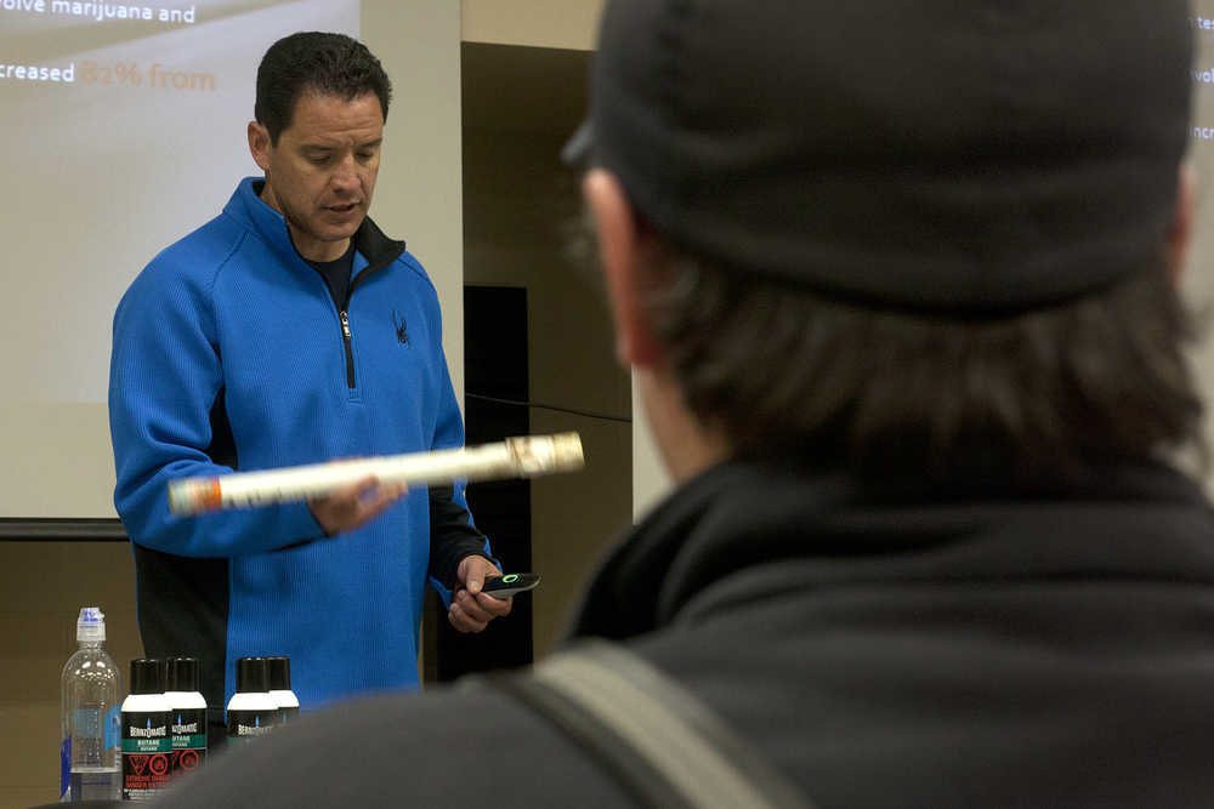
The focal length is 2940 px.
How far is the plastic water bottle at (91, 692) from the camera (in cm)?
324.4
